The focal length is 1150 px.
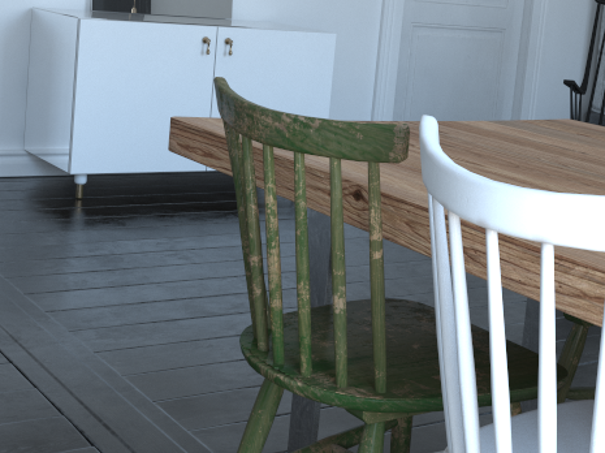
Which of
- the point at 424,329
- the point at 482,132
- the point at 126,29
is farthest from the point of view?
the point at 126,29

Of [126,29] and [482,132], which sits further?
[126,29]

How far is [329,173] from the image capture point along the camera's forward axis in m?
1.64

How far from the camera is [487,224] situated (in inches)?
45.1

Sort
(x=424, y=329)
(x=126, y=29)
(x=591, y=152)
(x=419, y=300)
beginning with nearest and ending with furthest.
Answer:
(x=424, y=329) → (x=591, y=152) → (x=419, y=300) → (x=126, y=29)

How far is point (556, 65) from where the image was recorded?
660 centimetres

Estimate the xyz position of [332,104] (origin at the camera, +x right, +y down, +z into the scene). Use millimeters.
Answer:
(153, -621, 5813)

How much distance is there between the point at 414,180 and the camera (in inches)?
65.1

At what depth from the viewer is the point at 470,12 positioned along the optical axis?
245 inches

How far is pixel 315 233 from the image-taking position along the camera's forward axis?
2.15 m

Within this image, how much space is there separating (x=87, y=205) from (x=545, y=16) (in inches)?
122

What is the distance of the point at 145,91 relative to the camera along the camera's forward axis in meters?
4.63

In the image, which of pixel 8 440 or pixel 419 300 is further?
pixel 419 300

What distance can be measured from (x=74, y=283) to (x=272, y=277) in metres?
2.01

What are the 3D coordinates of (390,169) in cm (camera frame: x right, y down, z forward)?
(13, -9, 172)

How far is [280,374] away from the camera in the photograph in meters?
1.63

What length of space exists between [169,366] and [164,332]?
0.85ft

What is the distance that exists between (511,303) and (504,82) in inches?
119

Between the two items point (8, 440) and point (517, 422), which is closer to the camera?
point (517, 422)

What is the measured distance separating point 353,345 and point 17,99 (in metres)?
3.49

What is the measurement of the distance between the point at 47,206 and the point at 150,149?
481 mm

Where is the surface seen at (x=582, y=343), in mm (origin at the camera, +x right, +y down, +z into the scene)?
(528, 218, 2174)

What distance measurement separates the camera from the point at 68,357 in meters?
2.88
